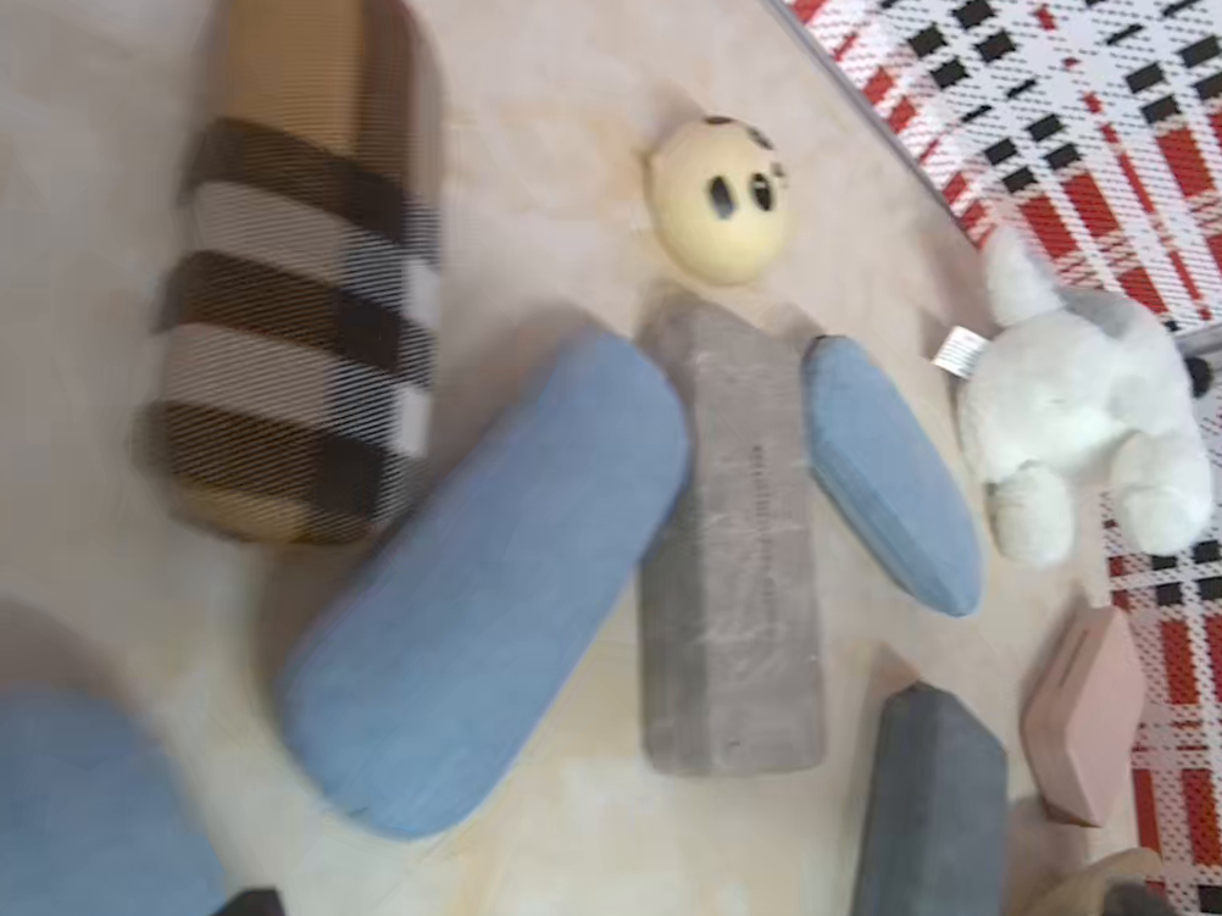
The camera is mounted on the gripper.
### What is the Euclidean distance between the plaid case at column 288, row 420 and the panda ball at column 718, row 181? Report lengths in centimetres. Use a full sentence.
The distance separating the plaid case at column 288, row 420 and the panda ball at column 718, row 181 is roughly 20.6 centimetres.

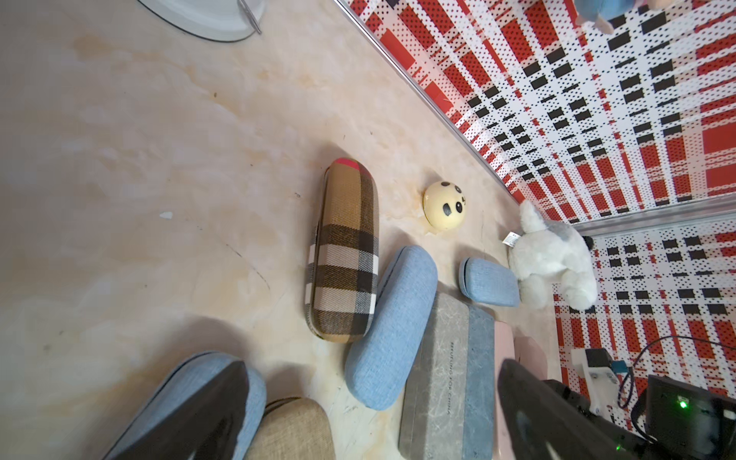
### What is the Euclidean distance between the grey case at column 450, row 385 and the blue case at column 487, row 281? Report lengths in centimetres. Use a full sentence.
The distance separating the grey case at column 450, row 385 and the blue case at column 487, row 281 is roughly 15.3 centimetres.

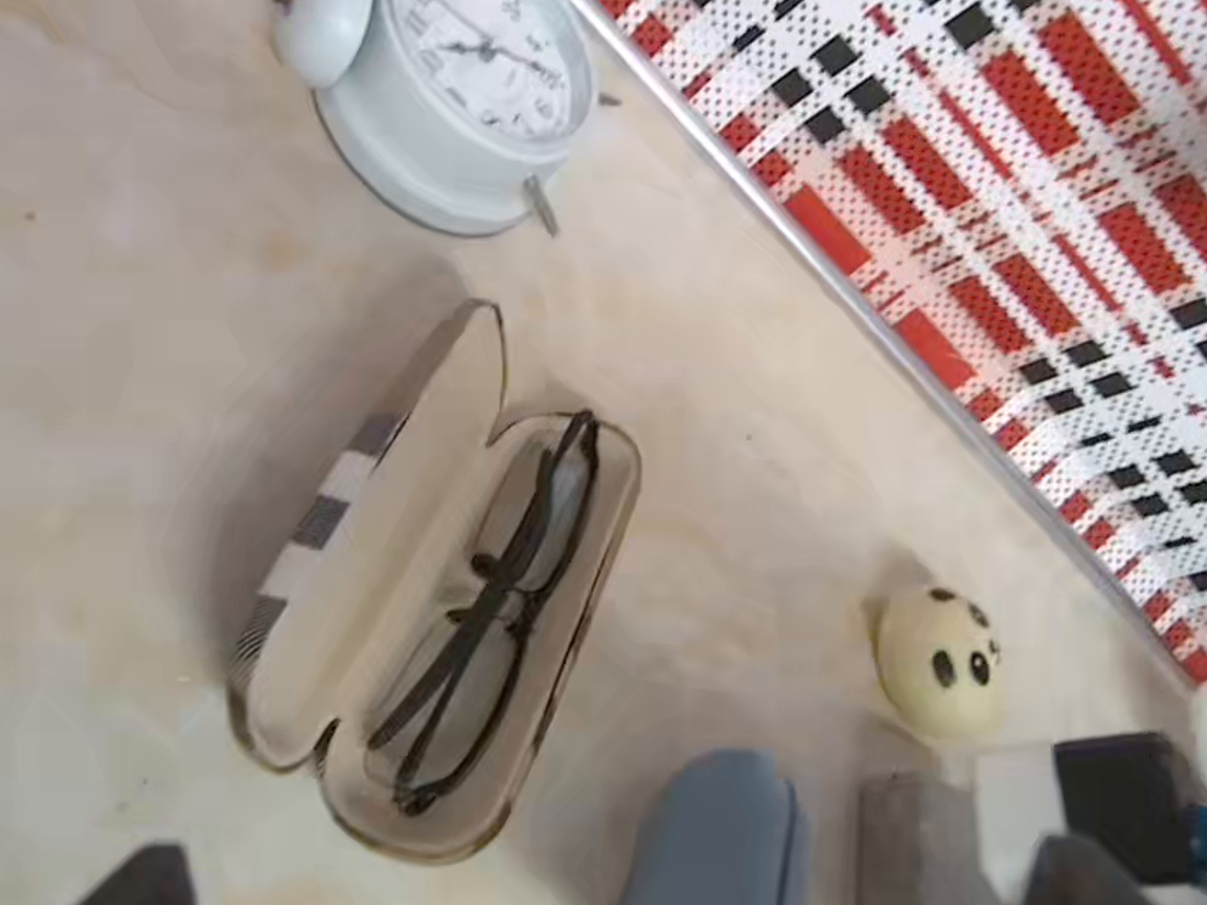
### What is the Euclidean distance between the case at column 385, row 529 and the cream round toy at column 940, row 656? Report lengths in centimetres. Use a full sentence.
The distance separating the case at column 385, row 529 and the cream round toy at column 940, row 656 is roughly 28.5 centimetres.

